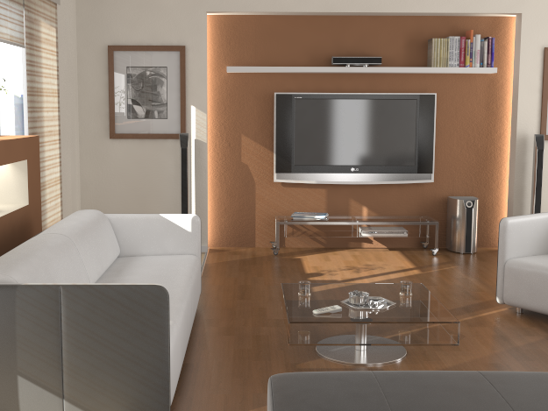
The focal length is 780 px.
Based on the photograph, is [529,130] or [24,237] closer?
[24,237]

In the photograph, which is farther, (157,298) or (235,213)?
(235,213)

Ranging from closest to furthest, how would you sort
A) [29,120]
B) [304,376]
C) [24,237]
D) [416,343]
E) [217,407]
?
[304,376]
[217,407]
[416,343]
[24,237]
[29,120]

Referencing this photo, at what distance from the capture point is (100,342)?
10.9 feet

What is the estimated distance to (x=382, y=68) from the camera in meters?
7.52

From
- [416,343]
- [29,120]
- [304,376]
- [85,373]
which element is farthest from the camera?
[29,120]

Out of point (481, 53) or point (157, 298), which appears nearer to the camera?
point (157, 298)

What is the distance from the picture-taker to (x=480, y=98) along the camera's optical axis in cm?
778

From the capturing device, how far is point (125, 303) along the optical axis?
3.30 metres

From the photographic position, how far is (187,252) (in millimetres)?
5479

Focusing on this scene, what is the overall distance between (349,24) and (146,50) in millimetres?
1991

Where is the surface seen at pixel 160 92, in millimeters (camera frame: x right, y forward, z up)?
(-1091, 7416, 1082)

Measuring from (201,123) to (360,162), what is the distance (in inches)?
63.9

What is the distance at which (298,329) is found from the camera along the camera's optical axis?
4.34m

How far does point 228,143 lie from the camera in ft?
25.4

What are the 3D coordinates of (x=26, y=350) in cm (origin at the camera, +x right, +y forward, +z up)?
(-106, 330, -62)

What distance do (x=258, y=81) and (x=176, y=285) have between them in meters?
3.63

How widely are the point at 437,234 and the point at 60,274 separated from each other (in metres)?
4.47

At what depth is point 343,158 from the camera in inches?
304

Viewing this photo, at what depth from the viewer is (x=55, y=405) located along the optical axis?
11.0ft

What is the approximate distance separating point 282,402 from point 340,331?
1.50 meters

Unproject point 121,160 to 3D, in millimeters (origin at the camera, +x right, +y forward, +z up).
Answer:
(-1477, 7492, 432)

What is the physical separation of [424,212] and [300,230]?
127 centimetres
